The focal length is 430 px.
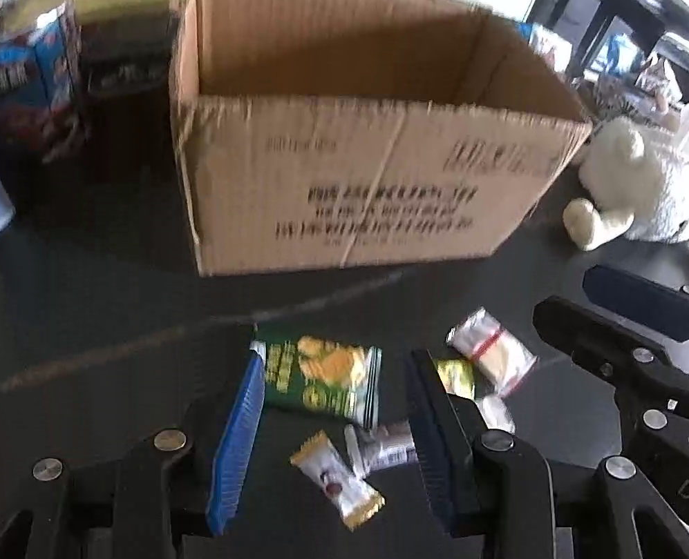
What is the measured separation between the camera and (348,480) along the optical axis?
0.228 metres

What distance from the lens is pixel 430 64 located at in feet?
1.046

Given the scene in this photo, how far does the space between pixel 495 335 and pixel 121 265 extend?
0.902 feet

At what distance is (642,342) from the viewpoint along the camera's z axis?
10.7 cm

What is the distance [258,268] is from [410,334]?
114mm

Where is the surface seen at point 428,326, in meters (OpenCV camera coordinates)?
(0.060, 0.034, 0.299)

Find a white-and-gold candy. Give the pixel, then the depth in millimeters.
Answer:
(336, 477), 227 millimeters

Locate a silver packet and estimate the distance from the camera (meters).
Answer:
(385, 446), 0.237 meters

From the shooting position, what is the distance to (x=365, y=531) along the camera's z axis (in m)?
0.221

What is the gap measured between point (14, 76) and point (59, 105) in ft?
0.167

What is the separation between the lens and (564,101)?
0.231m

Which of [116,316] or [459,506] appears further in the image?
[116,316]

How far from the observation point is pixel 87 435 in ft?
0.701

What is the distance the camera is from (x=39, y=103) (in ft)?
0.802

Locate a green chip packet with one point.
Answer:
(320, 375)

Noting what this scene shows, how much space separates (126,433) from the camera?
221 millimetres

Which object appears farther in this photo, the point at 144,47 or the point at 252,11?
the point at 144,47

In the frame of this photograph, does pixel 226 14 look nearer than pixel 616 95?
Yes

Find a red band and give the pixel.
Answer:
[491,350]

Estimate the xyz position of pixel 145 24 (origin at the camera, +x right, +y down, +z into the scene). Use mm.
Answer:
(-176, -224, 296)

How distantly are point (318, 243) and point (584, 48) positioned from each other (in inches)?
76.54
